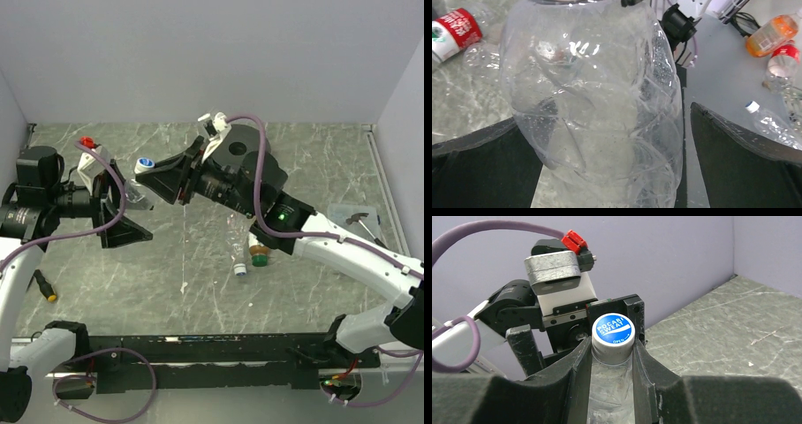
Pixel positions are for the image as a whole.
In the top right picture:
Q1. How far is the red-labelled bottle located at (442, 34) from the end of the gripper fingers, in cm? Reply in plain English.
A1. Approximately 42.1cm.

